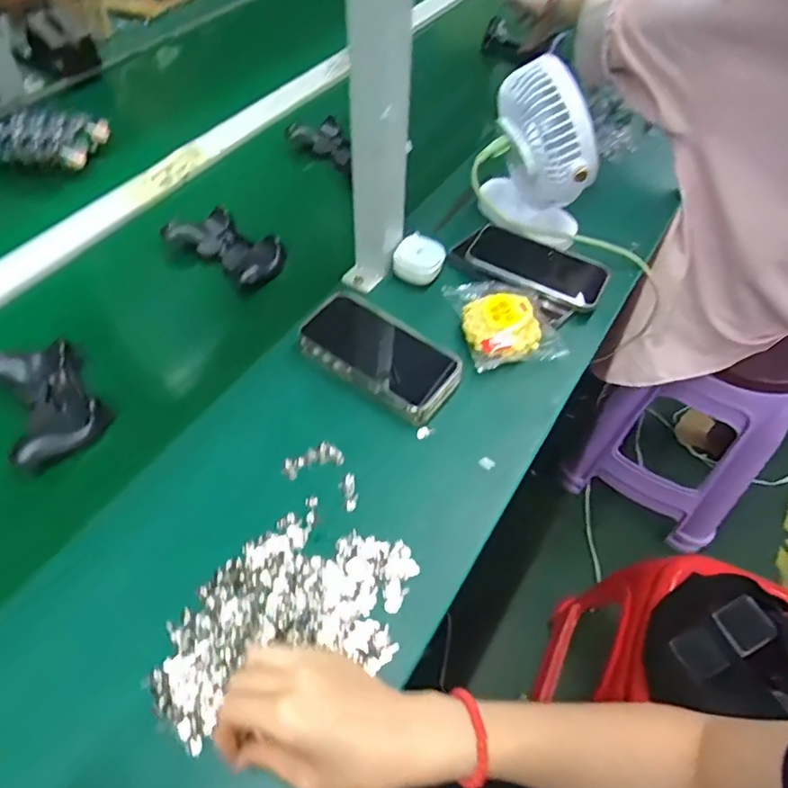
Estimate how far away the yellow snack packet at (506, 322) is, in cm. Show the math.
Edges: (444, 289), (567, 354)
Physical size ~ 15.0 cm
Size in pixels = sqrt((567 - 444)**2 + (354 - 289)**2) = 139 px
Focal length ~ 570 px
Depth = focal length * physical size / size in pixels = 570 * 15.0 / 139 = 61.5 cm
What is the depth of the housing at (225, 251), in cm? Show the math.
Edges: (170, 221), (267, 284)
Physical size ~ 14.0 cm
Size in pixels = sqrt((267 - 170)**2 + (284 - 221)**2) = 116 px
Depth = focal length * physical size / size in pixels = 570 * 14.0 / 116 = 68.8 cm
